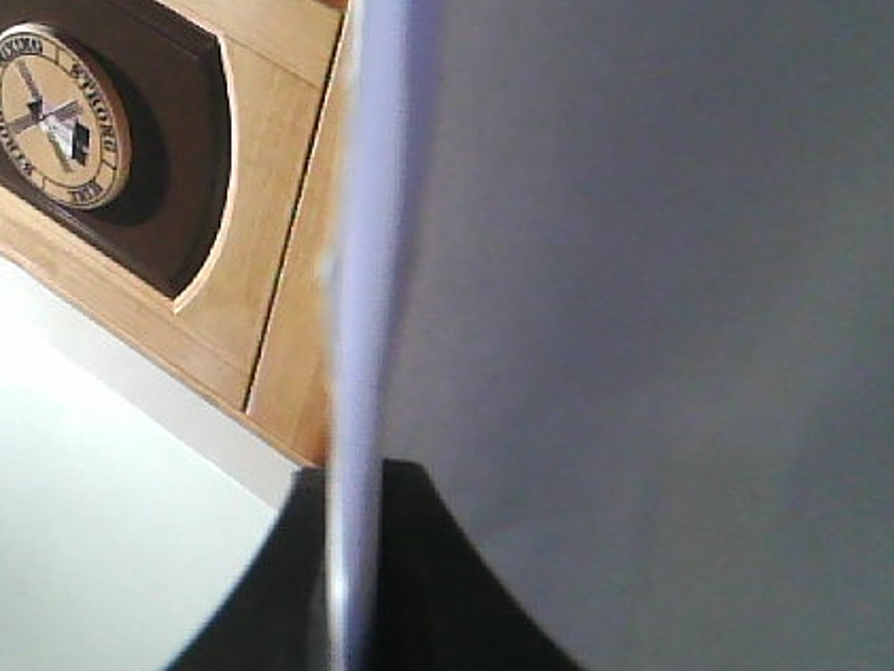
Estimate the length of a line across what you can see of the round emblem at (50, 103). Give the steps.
Actual span ≈ 15.9 cm
Endpoints: (12, 26), (102, 205)
Apparent span = √((102 − 12)² + (205 − 26)²) = 200 px
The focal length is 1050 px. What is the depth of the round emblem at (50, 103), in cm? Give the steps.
Distance = focal length × actual span / apparent span = 1050 × 15.9 / 200 = 83.5 cm
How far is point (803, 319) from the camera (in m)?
0.220
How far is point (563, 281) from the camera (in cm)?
23.0
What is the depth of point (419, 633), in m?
0.085
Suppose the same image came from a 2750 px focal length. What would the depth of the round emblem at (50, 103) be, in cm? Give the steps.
Distance = focal length × actual span / apparent span = 2750 × 15.9 / 200 = 218.6 cm
